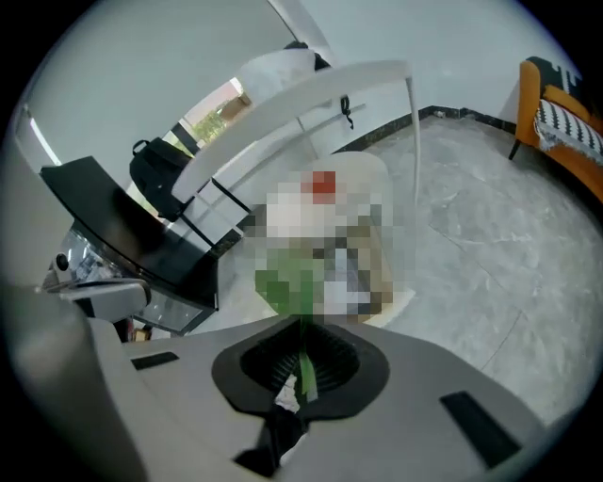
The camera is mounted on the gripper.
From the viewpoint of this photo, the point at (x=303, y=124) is 65 centimeters away.
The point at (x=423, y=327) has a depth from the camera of 26 centimeters.
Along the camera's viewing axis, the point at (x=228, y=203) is 76 centimeters out.
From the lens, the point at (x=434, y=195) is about 45 centimeters away.
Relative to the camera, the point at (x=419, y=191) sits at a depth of 49 centimeters.
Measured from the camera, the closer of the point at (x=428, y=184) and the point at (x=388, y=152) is the point at (x=428, y=184).
